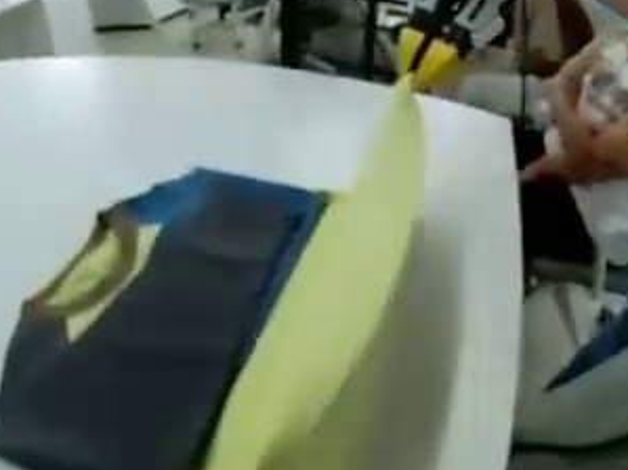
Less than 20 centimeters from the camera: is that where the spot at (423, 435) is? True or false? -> false
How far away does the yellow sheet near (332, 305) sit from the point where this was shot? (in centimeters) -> 15.1 centimeters
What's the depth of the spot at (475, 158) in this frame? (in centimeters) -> 53.2 centimeters
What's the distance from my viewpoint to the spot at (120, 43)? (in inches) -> 129.8 inches
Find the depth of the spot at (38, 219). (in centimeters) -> 40.5 centimeters
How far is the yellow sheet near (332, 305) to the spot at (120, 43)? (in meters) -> 3.907 meters
